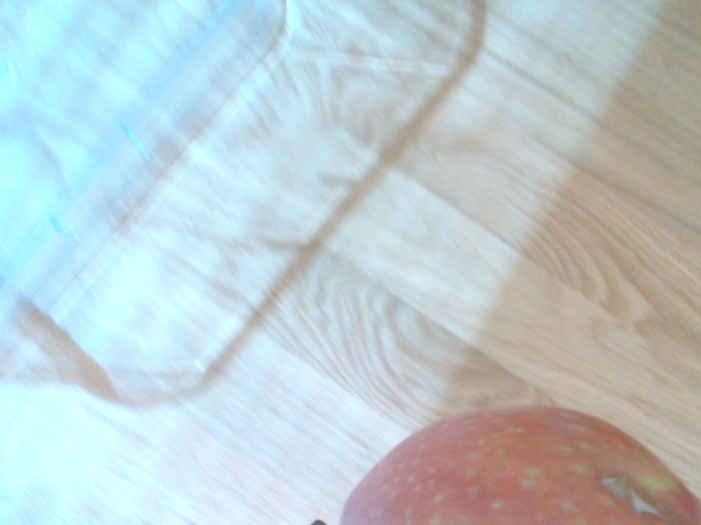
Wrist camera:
The point at (448, 373) appears at a camera distance of thirty-two centimetres.
The point at (261, 83) lies at a distance from the point at (364, 166) of about six centimetres.
The point at (547, 403) lies at roughly thirty-three centimetres from the camera.
From the lens, the point at (261, 83) is about thirty-three centimetres away.
The distance between the lens and the point at (214, 133) is thirty-two centimetres.
The 3D distance between the point at (214, 133) and the point at (236, 366) comes to eleven centimetres.
The camera is separated from the point at (364, 166) by thirty-three centimetres.
From the viewpoint of this photo, the point at (30, 398) is thirty-one centimetres away.
